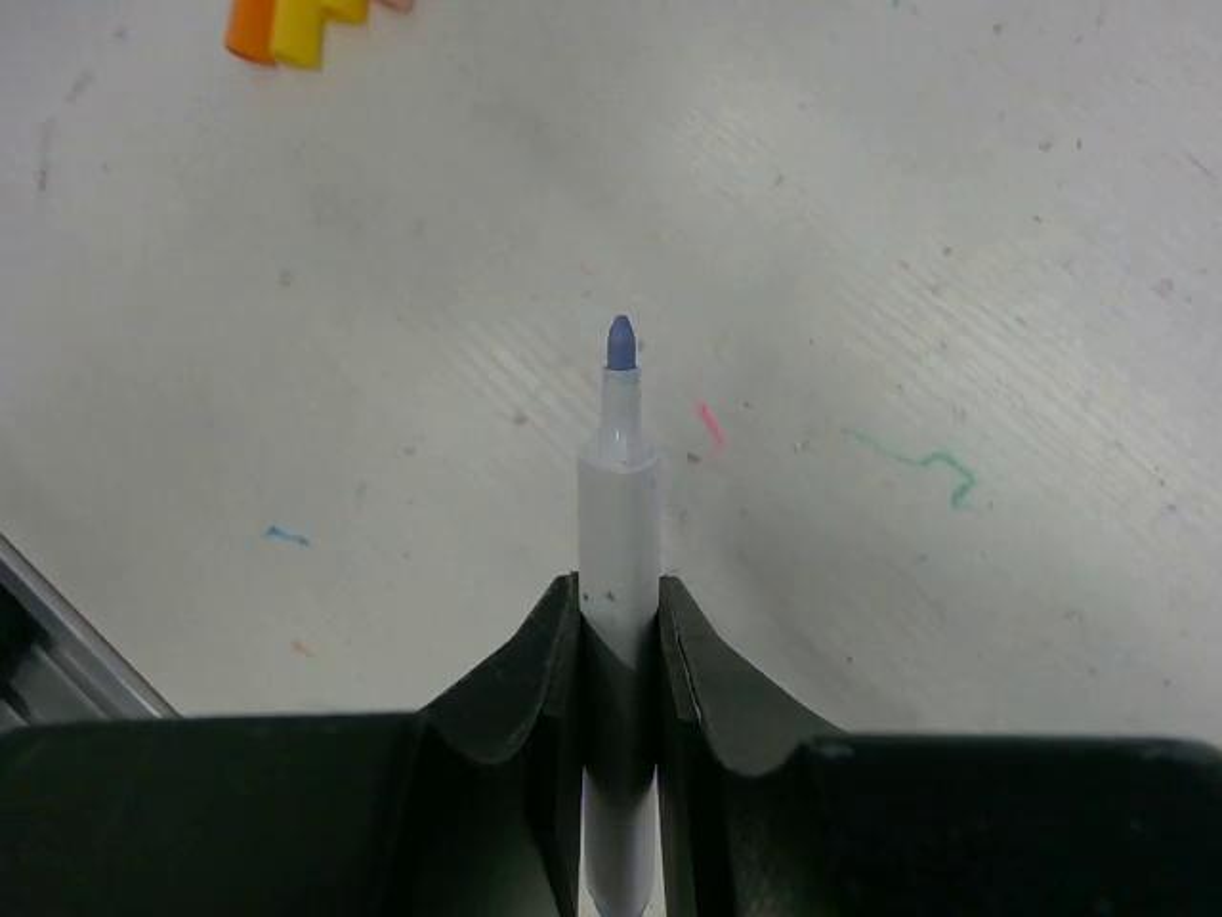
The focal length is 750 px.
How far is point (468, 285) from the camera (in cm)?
21.1
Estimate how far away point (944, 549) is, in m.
0.19
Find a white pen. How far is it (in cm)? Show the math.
Position in the image: (621, 851)
Endpoints: (585, 616), (653, 616)
Apparent span = 653 - 585 = 68 px
Physical span ~ 1.1 cm
Depth = focal length * physical span / apparent span = 750 * 1.1 / 68 = 12.1 cm
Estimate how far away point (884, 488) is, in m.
0.19
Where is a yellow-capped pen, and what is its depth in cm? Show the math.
Position in the image: (287, 42)
Endpoints: (272, 33), (321, 33)
Apparent span = 321 - 272 = 49 px
Physical span ~ 1.3 cm
Depth = focal length * physical span / apparent span = 750 * 1.3 / 49 = 19.9 cm
